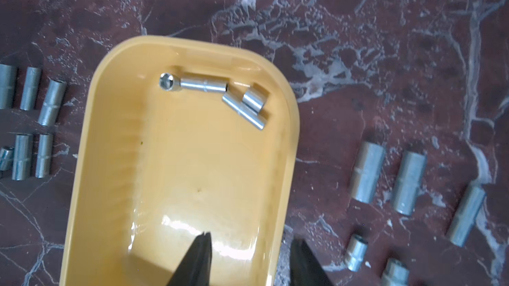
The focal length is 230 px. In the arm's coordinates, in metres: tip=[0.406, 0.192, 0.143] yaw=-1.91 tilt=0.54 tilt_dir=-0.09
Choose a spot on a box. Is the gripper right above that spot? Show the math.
Box: at (198, 187)
Going straight down, the gripper lands at: (268, 180)
Gap right in the picture ≈ -0.070 m
Gap up in the picture ≈ -0.010 m
Picture right, in the arm's axes = (cos(yaw), sin(yaw)) = (cos(-1.91), sin(-1.91)) = (-0.333, -0.943)
Picture up, in the arm's axes = (-sin(yaw), cos(yaw)) = (0.943, -0.333)
Move = gap right × picture right + gap up × picture up = -0.070 × (-0.333, -0.943) + (-0.010) × (0.943, -0.333) = (0.014, 0.069) m
New position = tip + move = (0.406, 0.192) + (0.014, 0.069) = (0.420, 0.261) m
Distance to move = √(0.014² + 0.069²) = 0.070 m
Lined up (within 0.02 m)? 0.070 ≥ 0.02, so no
